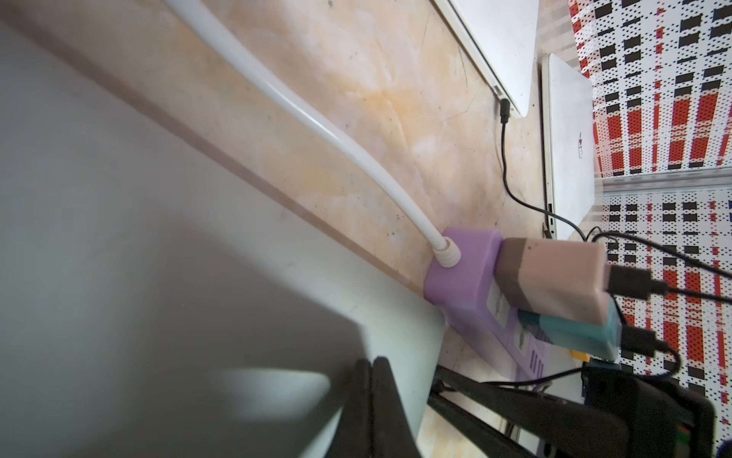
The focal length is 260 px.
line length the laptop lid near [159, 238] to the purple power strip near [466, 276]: 0.13 m
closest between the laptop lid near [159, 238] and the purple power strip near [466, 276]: the laptop lid
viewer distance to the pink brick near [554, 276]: 0.12 m
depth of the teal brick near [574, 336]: 0.15 m
